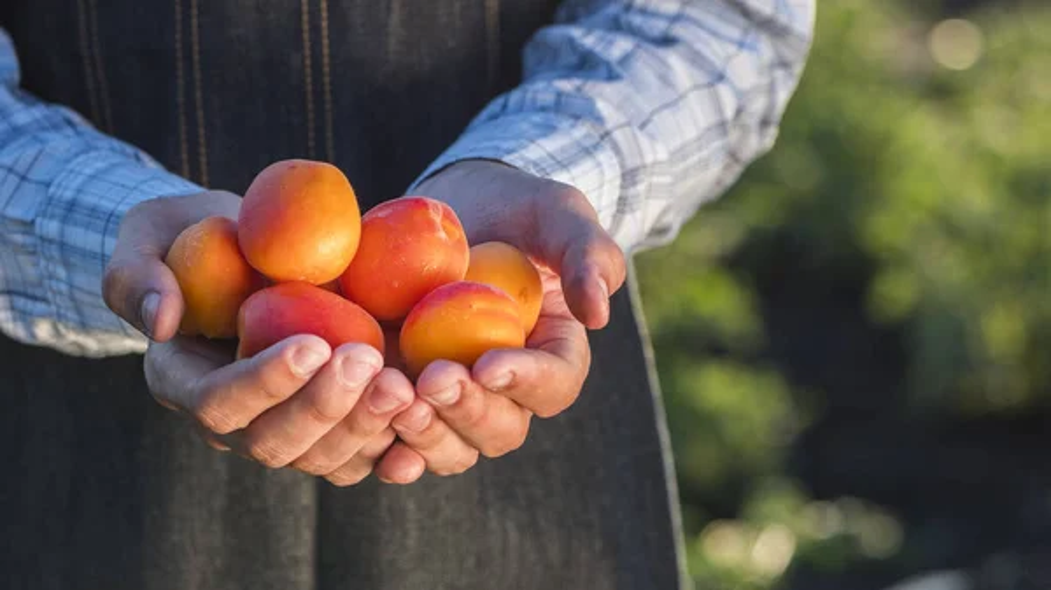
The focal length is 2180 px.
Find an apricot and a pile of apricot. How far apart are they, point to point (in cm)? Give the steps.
Apricot: at (302, 319), depth: about 74.2 cm
Pile of apricot: at (351, 272), depth: about 79.6 cm
Gap across the image: about 2.1 cm
Depth gap = 79.6 - 74.2 = 5.4 cm
Distance = sqrt(gap across the image^2 + depth gap^2) = sqrt(2.1^2 + 5.4^2) = 5.8 cm
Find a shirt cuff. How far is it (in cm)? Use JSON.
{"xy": [552, 161], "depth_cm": 83.4}
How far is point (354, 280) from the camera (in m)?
0.795
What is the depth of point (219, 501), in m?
0.863
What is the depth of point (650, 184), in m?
0.865
